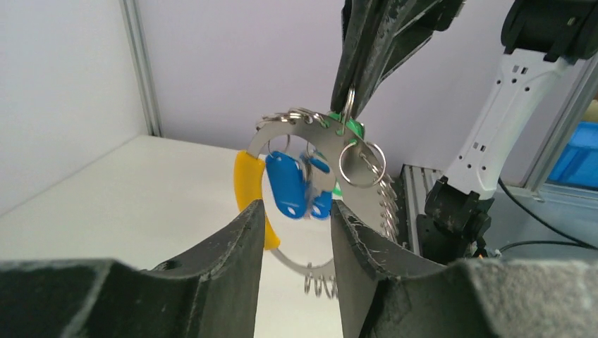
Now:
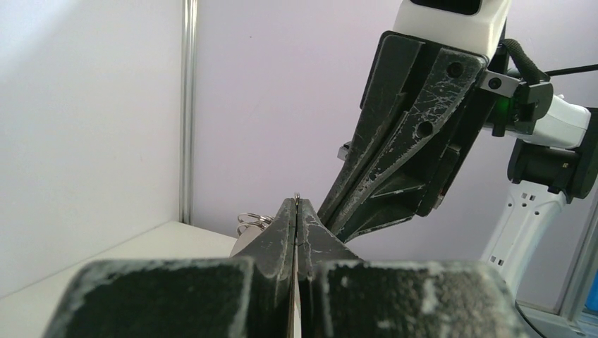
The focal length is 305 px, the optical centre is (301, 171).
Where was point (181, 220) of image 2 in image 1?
[151, 133]
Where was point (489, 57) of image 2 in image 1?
out of view
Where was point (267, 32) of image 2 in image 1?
out of view
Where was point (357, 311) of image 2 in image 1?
on the gripper
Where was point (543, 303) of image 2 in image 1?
[512, 179]
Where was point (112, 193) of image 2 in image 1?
[64, 112]
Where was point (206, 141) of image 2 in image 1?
[160, 40]
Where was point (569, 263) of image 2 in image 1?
[542, 139]
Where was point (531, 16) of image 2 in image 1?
out of view
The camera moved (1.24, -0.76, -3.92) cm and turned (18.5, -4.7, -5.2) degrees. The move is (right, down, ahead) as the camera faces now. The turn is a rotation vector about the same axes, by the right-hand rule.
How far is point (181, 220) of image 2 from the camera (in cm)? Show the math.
Match in image 1: (151, 133)
Lens distortion: small
Without the rotation = (151, 133) rotated by (-18.5, 4.7, 5.2) degrees = (180, 220)
Parallax in x = 180 - 181 = -1 px, too small to triangulate
Depth by eye ~ 97.2 cm
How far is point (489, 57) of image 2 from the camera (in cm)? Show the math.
Match in image 1: out of view, so can't triangulate
Depth by eye ~ 15.3 cm
